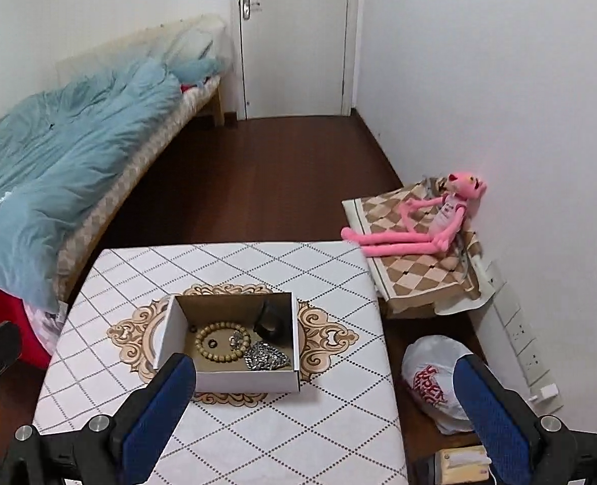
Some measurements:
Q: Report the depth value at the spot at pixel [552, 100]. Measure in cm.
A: 44.4
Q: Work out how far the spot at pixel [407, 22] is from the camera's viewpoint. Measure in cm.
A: 113.3
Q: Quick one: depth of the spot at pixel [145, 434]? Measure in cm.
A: 6.8
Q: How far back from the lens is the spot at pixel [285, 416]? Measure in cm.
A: 35.5
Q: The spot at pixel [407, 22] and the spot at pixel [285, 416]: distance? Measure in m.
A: 1.572
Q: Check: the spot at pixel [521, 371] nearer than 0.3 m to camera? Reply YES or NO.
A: NO.
